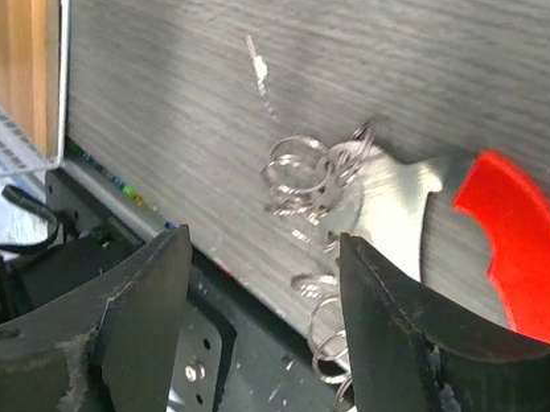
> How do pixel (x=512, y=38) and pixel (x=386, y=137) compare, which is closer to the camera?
Pixel (x=512, y=38).
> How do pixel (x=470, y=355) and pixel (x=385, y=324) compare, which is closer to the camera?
Pixel (x=470, y=355).
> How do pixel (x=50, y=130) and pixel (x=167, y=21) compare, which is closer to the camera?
Pixel (x=167, y=21).
